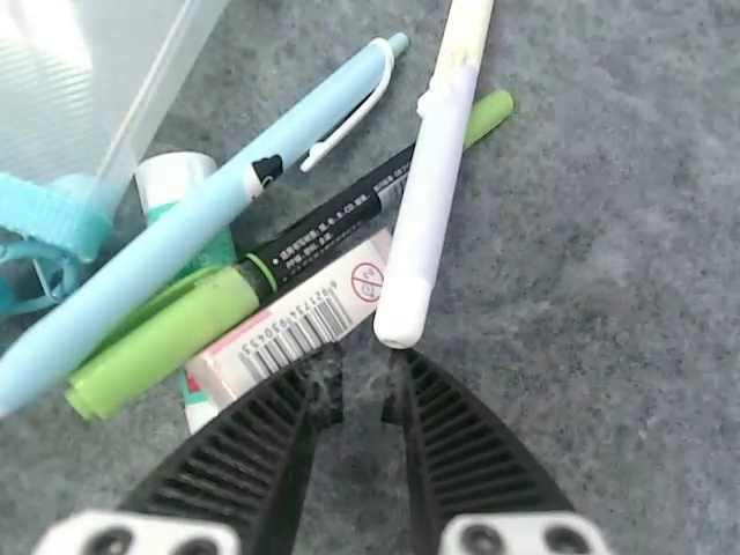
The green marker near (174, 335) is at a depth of 12.0 cm.
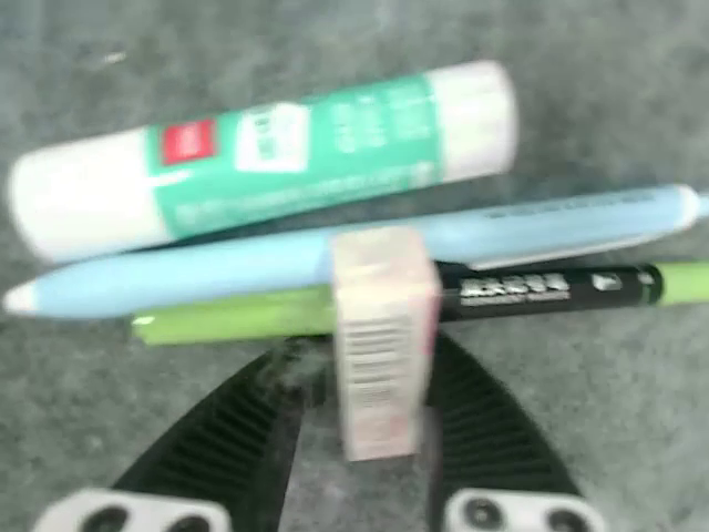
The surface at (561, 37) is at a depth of 10.2 cm.
